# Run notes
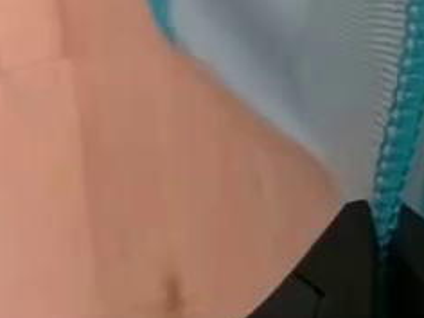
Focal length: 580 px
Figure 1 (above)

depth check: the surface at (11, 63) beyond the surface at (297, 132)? Yes.
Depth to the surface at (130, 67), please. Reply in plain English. Looking through the camera, the surface at (130, 67) is about 18.9 centimetres away.
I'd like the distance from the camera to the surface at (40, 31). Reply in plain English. The scene depth at the surface at (40, 31) is 20.0 centimetres.
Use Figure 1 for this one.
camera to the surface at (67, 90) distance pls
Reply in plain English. In camera coordinates, the surface at (67, 90) has a depth of 19.8 centimetres.
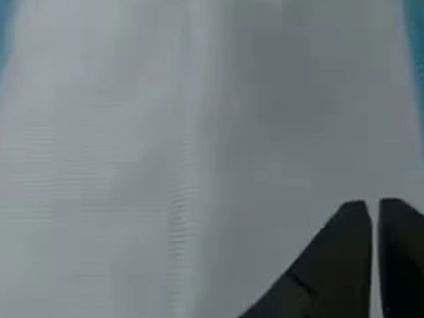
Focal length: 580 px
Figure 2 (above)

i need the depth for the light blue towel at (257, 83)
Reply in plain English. The range from the camera to the light blue towel at (257, 83) is 16.5 centimetres.
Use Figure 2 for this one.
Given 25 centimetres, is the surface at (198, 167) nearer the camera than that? Yes.
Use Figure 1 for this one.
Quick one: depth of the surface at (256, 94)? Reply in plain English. The distance between the lens and the surface at (256, 94) is 17.4 centimetres.
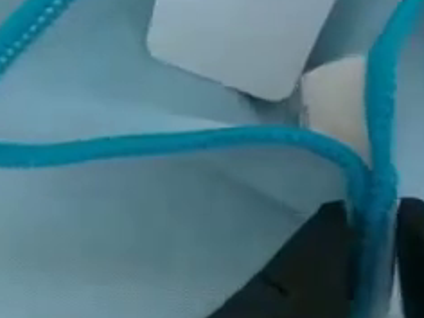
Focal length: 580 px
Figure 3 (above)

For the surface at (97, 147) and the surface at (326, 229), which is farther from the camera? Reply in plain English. Of the surface at (97, 147) and the surface at (326, 229), the one farther from the camera is the surface at (97, 147).
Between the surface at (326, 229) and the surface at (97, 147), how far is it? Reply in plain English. distance from the surface at (97, 147) to the surface at (326, 229) is roughly 7.0 centimetres
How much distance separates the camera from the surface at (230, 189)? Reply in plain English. The camera's distance to the surface at (230, 189) comes out to 13.8 centimetres.
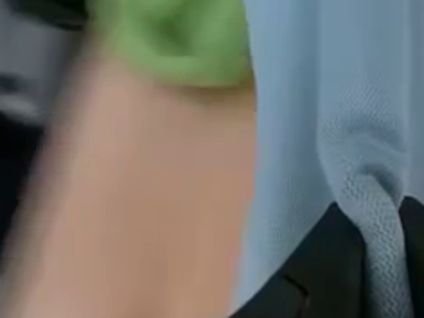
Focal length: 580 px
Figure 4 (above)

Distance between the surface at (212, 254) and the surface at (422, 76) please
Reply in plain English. The actual distance between the surface at (212, 254) and the surface at (422, 76) is close to 15.1 centimetres.
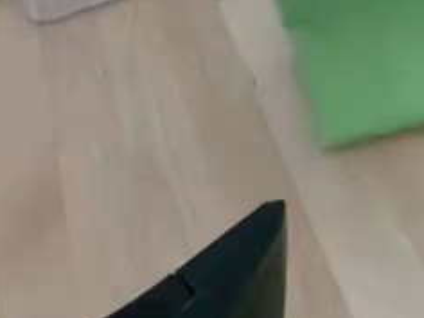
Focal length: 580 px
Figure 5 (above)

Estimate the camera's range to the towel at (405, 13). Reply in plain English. The camera sees the towel at (405, 13) at a depth of 36.2 centimetres.
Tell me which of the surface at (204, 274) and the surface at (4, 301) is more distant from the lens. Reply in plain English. Looking at the surface at (204, 274) and the surface at (4, 301), the one further back is the surface at (4, 301).
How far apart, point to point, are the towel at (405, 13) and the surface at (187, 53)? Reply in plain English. A string stretched from the towel at (405, 13) to the surface at (187, 53) would measure 16.0 centimetres.
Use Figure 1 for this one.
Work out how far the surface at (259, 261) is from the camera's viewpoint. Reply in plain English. In camera coordinates, the surface at (259, 261) has a depth of 17.8 centimetres.
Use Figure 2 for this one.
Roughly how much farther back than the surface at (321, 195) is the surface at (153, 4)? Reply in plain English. The camera's distance to the surface at (153, 4) is greater than its distance to the surface at (321, 195) by 3.4 centimetres.
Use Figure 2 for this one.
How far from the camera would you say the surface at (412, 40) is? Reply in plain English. As far as I can tell, the surface at (412, 40) is 16.1 centimetres from the camera.
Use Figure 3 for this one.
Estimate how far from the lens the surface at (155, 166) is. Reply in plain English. The depth of the surface at (155, 166) is 14.1 centimetres.
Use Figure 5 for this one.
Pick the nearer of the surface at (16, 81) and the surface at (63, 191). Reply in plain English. Looking at the surface at (16, 81) and the surface at (63, 191), the camera sits closer to the surface at (63, 191).
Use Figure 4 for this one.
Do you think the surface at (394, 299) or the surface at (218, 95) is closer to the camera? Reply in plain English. Depth-wise, of the surface at (394, 299) and the surface at (218, 95), the nearer is the surface at (394, 299).
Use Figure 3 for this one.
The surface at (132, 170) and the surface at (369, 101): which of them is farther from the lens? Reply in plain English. As for the surface at (132, 170) and the surface at (369, 101), the farther away is the surface at (132, 170).
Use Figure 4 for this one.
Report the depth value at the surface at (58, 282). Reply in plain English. The range from the camera to the surface at (58, 282) is 29.3 centimetres.
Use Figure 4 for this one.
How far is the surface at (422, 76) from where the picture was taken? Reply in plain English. The surface at (422, 76) lies at roughly 12.0 centimetres from the camera.
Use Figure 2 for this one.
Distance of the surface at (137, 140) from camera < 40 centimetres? Yes.
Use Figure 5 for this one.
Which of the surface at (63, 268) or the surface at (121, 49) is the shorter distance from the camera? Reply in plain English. From the camera's viewpoint, the closer of the surface at (63, 268) and the surface at (121, 49) is the surface at (63, 268).
